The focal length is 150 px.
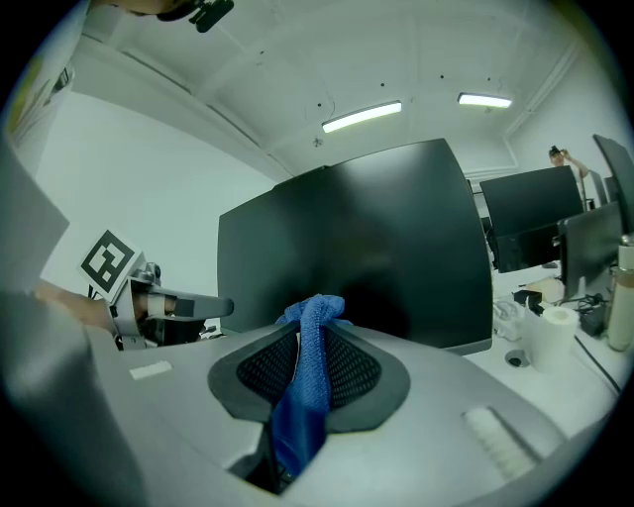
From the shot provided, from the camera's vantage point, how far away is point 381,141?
2683 mm

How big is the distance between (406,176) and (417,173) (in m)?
0.02

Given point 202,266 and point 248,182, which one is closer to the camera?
point 202,266

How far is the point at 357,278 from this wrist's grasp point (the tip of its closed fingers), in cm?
12.4

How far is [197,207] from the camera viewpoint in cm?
121.4

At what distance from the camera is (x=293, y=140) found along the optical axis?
2.66 metres

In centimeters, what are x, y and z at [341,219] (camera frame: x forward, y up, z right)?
(23.2, 4.7, 3.9)

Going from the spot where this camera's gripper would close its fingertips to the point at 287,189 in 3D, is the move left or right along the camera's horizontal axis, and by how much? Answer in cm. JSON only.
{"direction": "left", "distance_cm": 5.0}

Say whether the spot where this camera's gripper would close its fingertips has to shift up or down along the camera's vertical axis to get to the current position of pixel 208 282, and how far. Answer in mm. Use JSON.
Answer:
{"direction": "down", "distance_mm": 267}

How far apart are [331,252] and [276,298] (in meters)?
0.14

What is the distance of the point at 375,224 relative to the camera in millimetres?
207

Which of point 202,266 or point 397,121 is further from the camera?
point 397,121

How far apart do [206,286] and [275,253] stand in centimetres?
136.0

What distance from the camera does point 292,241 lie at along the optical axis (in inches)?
10.52

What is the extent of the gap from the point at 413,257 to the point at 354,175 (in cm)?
15.7

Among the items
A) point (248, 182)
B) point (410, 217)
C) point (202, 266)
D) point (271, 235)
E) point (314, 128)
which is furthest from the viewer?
point (314, 128)

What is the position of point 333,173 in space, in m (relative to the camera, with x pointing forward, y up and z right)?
(0.246, 0.132, 0.030)

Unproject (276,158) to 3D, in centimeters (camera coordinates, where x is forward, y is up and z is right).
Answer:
(310.6, 208.1, -91.1)

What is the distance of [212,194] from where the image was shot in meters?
1.40

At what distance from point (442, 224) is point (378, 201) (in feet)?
0.31

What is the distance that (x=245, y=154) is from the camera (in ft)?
7.42

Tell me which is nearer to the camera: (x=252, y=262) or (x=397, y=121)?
(x=252, y=262)

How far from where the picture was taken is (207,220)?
51.20 inches

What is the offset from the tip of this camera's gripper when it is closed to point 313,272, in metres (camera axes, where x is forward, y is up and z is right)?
(0.136, 0.014, 0.002)

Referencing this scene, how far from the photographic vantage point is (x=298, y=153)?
3055 mm

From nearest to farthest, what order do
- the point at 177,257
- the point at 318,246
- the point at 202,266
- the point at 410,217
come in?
the point at 410,217
the point at 318,246
the point at 177,257
the point at 202,266

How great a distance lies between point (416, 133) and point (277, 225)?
150.70 inches
